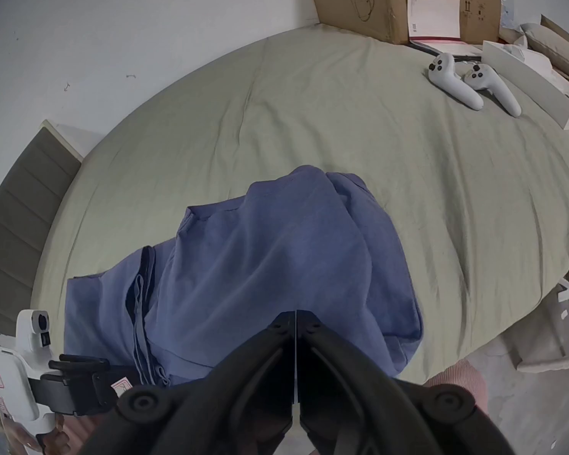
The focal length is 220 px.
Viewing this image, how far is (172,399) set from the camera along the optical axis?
0.044 m

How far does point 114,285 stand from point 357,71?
1.744 ft

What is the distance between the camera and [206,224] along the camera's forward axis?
0.214 meters

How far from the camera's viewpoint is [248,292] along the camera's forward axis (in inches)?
6.11

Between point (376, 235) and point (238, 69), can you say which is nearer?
point (376, 235)

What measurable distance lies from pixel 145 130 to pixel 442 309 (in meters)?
0.761

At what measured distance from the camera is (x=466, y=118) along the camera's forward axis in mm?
205

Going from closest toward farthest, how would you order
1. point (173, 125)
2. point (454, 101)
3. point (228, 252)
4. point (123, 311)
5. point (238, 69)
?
point (228, 252) → point (123, 311) → point (454, 101) → point (173, 125) → point (238, 69)

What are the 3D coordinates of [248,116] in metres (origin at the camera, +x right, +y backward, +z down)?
(-0.062, -0.337, -0.188)

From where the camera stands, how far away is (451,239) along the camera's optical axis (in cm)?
14.9

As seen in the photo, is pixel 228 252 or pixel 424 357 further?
pixel 228 252

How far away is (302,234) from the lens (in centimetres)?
15.2

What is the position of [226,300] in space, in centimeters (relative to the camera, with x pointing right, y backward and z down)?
(-4.7, -16.3, 5.8)

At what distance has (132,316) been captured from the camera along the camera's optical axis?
20.1 cm

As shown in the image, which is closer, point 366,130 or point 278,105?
point 366,130

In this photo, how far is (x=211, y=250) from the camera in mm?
196

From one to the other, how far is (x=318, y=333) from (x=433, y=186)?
0.181 metres

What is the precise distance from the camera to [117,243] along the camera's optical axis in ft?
0.959

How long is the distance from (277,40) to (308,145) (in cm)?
72.7

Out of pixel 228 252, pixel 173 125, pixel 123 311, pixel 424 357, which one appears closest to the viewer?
pixel 424 357

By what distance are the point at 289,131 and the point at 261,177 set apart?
8.6 cm

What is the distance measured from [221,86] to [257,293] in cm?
55.6

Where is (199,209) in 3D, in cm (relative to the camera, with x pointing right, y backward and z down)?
(-9.3, -22.7, -2.0)
